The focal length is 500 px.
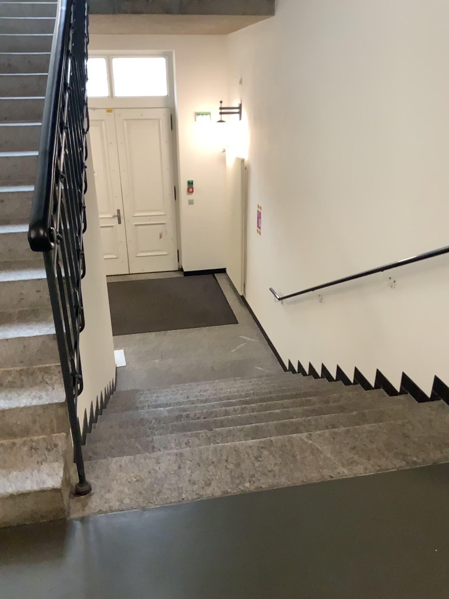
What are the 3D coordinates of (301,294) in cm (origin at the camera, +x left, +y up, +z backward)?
(-75, -2, -478)

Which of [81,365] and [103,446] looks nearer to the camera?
[103,446]

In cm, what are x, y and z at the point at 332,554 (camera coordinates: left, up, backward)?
(-36, -88, -167)

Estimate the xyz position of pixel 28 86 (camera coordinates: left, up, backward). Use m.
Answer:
(1.44, 1.52, -3.65)

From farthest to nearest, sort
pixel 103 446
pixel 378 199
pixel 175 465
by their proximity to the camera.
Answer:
1. pixel 378 199
2. pixel 103 446
3. pixel 175 465

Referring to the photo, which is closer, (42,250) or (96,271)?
(42,250)

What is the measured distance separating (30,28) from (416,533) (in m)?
4.40

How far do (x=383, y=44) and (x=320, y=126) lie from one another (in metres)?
1.07

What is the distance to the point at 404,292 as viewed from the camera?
119 inches

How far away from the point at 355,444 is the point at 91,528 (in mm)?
1131

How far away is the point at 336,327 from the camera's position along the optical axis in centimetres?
409

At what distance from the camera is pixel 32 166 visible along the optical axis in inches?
125

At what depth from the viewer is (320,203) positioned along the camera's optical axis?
4164mm

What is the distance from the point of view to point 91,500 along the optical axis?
188cm

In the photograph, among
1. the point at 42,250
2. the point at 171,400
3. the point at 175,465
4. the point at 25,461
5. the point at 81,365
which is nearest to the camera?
the point at 42,250

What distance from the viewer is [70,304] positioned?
5.32ft

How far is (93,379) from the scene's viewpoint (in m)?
3.41

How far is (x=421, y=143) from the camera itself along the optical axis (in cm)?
270

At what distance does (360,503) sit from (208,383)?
2582 mm

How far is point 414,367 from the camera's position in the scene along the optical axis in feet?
9.78

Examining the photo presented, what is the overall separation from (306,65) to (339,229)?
152 cm

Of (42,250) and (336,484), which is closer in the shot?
(42,250)

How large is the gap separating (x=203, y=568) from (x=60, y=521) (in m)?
0.56
